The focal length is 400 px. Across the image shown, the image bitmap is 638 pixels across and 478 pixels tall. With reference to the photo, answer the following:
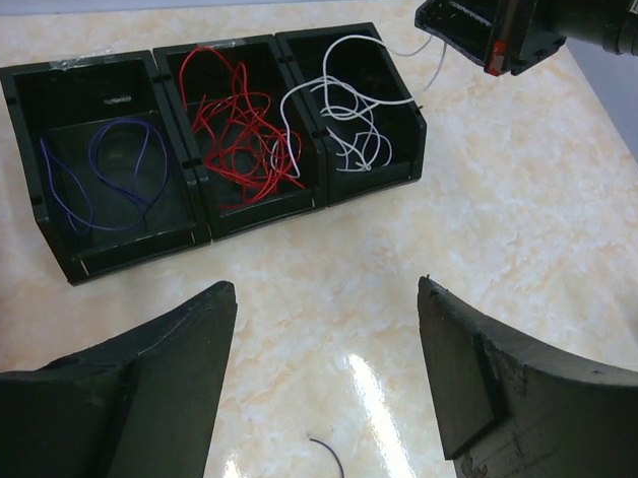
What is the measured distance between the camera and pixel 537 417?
6.3cm

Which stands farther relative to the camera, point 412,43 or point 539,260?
point 412,43

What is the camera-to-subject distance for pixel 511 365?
0.07 metres

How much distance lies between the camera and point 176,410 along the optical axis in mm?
92

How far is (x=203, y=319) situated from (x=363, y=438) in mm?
320

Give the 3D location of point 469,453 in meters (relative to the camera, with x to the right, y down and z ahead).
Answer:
(0.036, 0.051, 0.093)

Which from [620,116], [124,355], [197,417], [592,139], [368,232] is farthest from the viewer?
[620,116]

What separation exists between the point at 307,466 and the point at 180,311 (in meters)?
0.31

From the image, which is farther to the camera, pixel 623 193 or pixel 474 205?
pixel 623 193

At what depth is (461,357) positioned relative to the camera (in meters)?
0.10

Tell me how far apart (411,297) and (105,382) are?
0.40m

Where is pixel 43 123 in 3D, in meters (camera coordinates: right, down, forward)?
(-0.260, -0.109, 0.372)

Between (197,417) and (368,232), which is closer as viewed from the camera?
(197,417)

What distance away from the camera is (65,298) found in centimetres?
34.9

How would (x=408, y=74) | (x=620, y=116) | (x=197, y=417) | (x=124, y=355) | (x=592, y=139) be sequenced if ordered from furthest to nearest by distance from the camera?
(x=620, y=116), (x=592, y=139), (x=408, y=74), (x=197, y=417), (x=124, y=355)

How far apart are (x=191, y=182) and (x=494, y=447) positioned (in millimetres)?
302

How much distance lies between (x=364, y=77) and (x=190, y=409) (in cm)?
44.9

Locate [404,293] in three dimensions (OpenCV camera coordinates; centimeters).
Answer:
(9.4, 6.0, 43.3)

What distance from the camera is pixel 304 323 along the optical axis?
0.40m

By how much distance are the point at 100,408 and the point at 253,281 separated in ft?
1.10

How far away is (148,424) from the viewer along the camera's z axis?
0.257 ft

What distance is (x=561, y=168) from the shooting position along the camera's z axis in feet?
1.83

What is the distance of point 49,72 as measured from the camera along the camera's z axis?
13.05 inches
